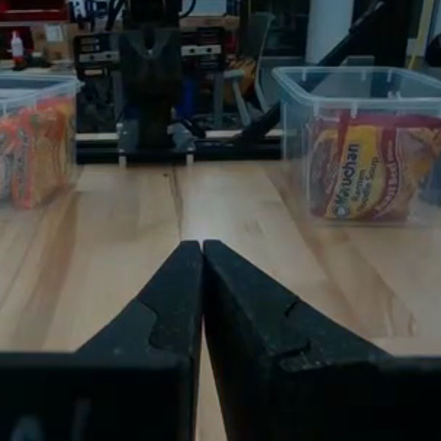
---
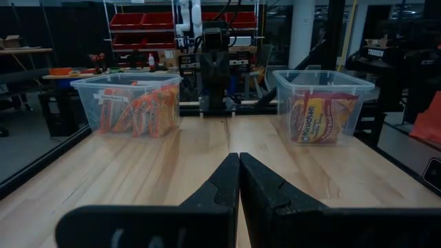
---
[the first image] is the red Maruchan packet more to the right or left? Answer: right
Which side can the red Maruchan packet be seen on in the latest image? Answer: right
